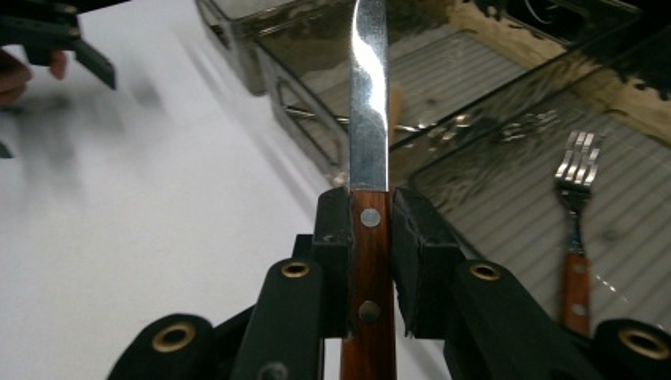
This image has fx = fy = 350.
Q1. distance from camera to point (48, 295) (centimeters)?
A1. 22.2 cm.

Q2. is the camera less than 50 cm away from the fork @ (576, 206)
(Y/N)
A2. Y.

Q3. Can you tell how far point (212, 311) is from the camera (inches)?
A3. 8.3 in.

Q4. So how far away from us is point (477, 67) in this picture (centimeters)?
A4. 34.7 cm.

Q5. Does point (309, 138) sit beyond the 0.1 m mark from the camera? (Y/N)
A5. Y.

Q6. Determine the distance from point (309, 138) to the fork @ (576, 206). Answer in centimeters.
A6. 19.5 cm.

